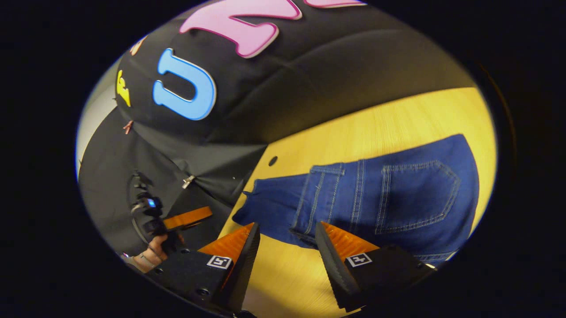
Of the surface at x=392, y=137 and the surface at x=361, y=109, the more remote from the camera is the surface at x=361, y=109.
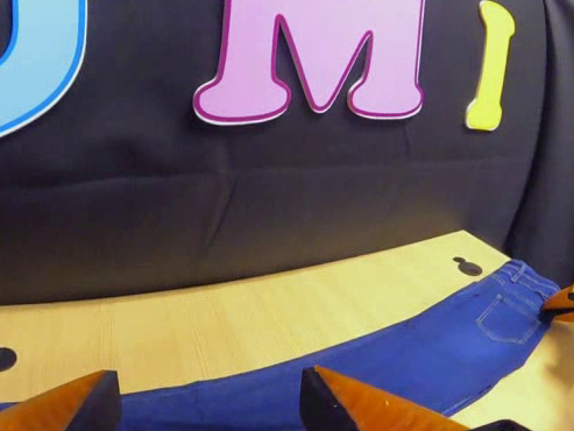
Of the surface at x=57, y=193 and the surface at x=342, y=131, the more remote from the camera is the surface at x=342, y=131.
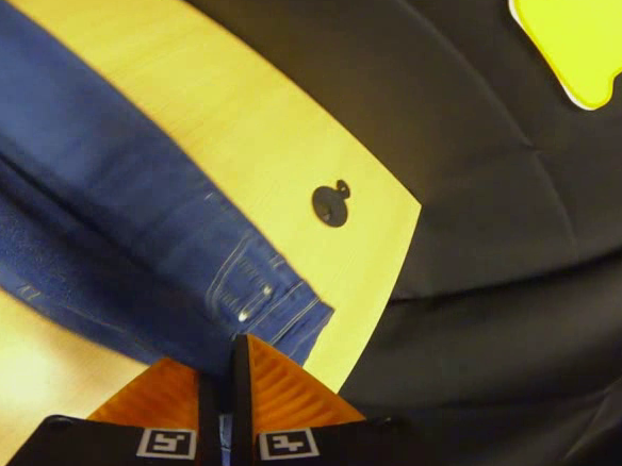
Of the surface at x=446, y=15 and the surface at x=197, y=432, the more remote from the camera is the surface at x=446, y=15.
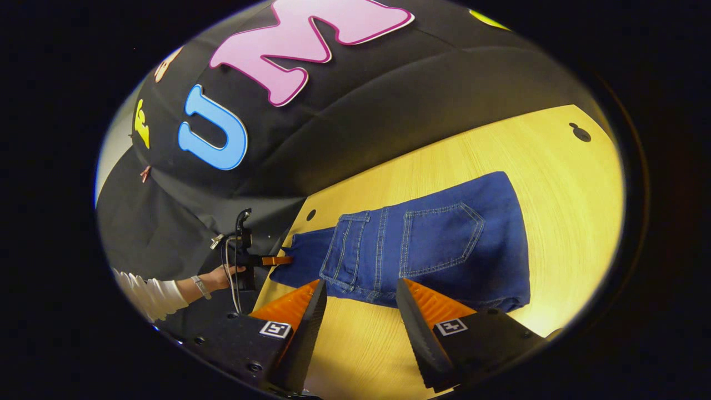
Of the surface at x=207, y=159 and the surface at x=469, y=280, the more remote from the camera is the surface at x=207, y=159.
